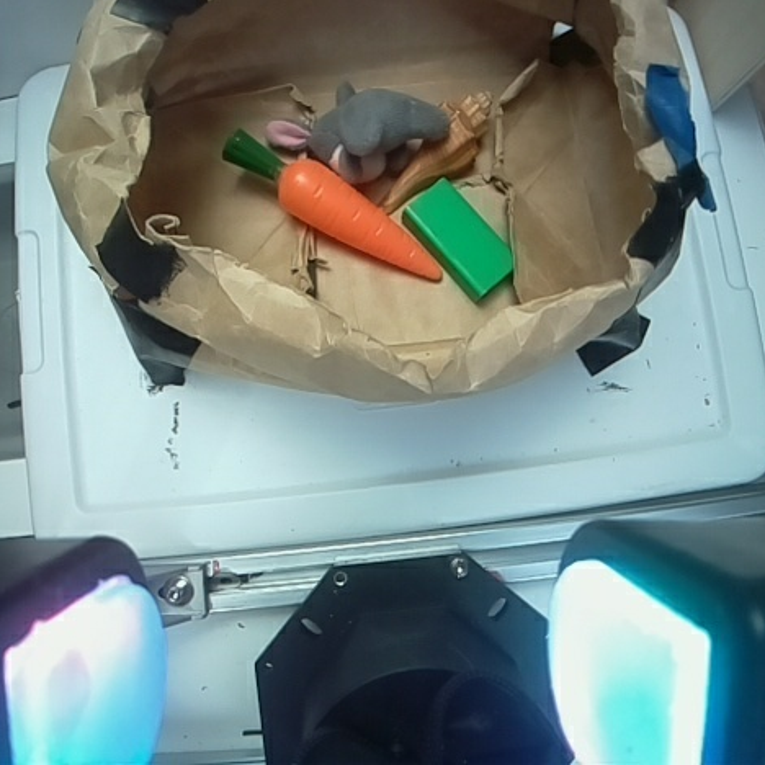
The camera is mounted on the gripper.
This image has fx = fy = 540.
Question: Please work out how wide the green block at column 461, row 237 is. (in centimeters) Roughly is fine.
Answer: 3

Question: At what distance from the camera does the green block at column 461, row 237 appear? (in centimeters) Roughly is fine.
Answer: 27

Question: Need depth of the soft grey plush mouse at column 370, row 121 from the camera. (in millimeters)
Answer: 242

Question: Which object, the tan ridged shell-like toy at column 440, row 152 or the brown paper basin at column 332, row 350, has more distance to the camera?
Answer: tan ridged shell-like toy

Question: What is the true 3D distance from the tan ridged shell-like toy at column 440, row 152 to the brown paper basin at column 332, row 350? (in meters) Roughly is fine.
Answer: 0.16

